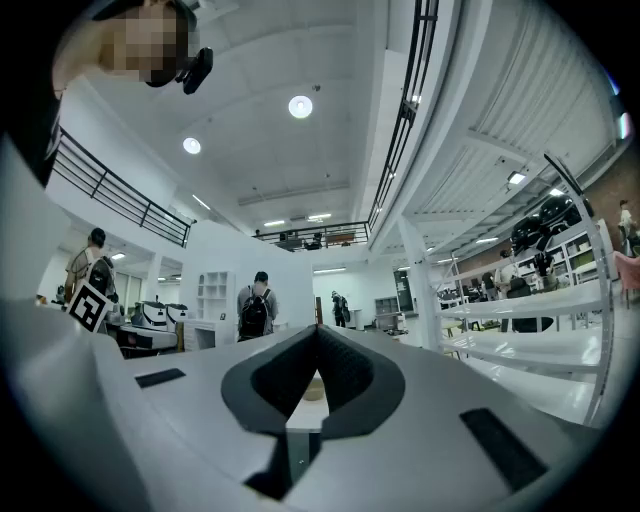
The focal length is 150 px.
The z-distance from the camera to the surface at column 208, row 213 is 18 feet.
The camera sees the surface at column 414, row 264 at a depth of 7 feet.
The surface at column 413, row 241 has a depth from the camera of 7 feet.
Of the surface at column 323, row 285 and the surface at column 398, row 171, the shallower in depth is the surface at column 398, row 171.
The surface at column 268, row 266 is at a depth of 11 feet.
The range from the camera to the surface at column 356, row 148 is 13 feet.
